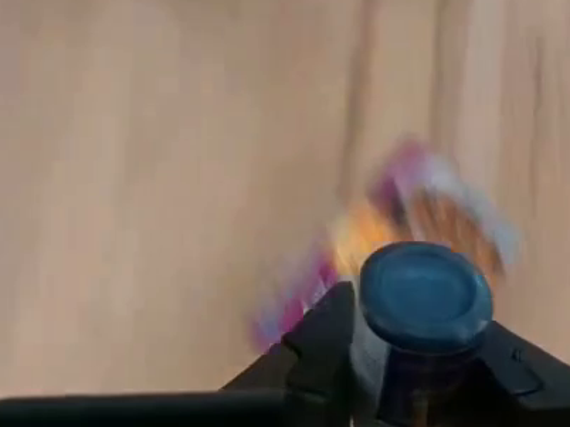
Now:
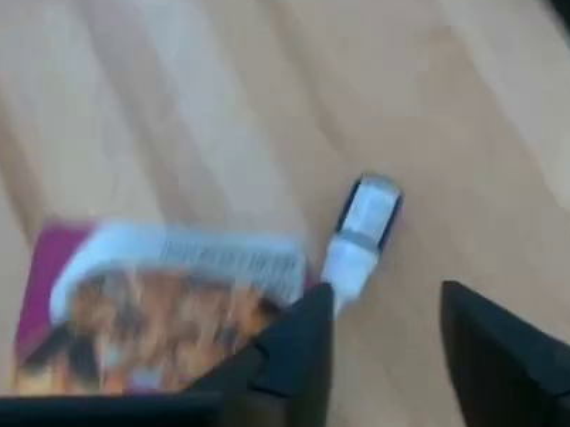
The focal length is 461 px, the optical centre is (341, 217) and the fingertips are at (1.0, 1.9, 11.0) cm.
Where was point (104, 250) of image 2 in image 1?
[433, 177]
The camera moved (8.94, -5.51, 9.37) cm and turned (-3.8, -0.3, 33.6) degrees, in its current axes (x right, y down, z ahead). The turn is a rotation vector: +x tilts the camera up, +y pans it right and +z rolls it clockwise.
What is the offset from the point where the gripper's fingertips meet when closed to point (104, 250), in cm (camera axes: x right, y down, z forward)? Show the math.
Match in image 1: (433, 177)
Lens distortion: small
Without the rotation = (433, 177) rotated by (3.8, 0.3, -33.6) degrees = (390, 102)
Parallax in x = 390 - 104 = 286 px
Pixels from centre = 390 - 341 = 49 px
Depth = (focal length × move right - pixels from centre × move ahead) / parallax = (461 × 8.94 - 49 × 9.37) / 286 = (4121.34 - 459.13) / 286 = 3662.21 / 286 = 12.8 cm
Right of the camera = (x - centre x) × depth / focal length = (104 - 341) × 12.8 / 461 = -6.6 cm
Down from the camera = (y - centre y) × depth / focal length = (250 - 217) × 12.8 / 461 = 0.9 cm
From the fingertips = (right, down, depth) - fingertips = (-6.6, 0.9, 12.8) - (1.0, 1.9, 11.0) = (-7.6, -1.0, 1.8) cm
Between the fingers? no
